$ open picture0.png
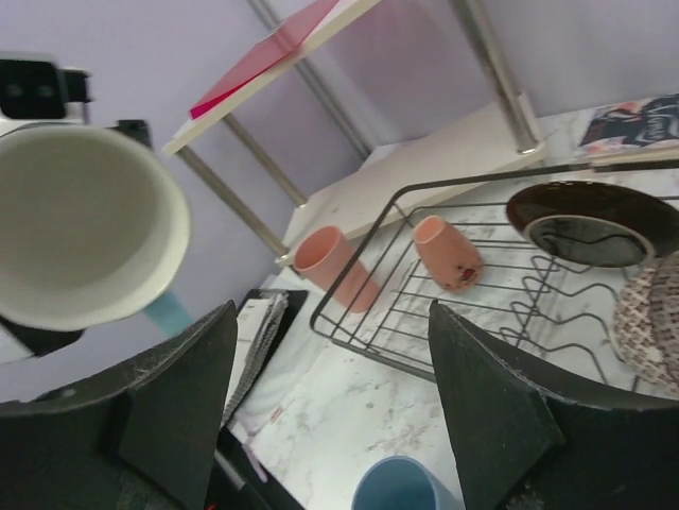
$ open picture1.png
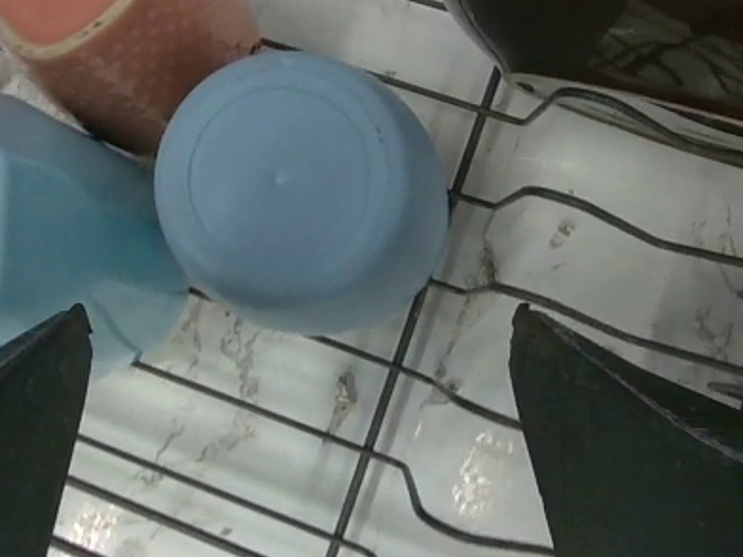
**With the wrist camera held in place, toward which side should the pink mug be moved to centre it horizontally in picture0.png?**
left

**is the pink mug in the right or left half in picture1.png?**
left

